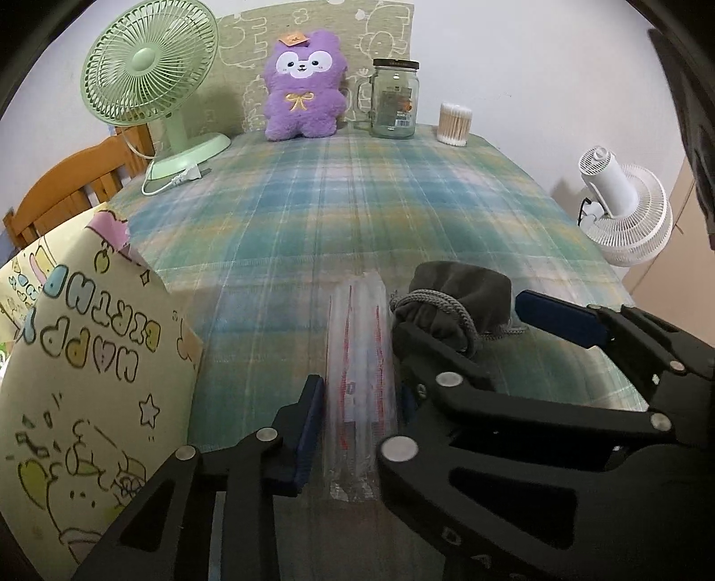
Does the plastic bag measure less than 1.6 inches from side to side?
Options: No | Yes

Yes

What's the camera depth reading for the plastic bag?
Options: 3.8 inches | 1.8 inches

3.8 inches

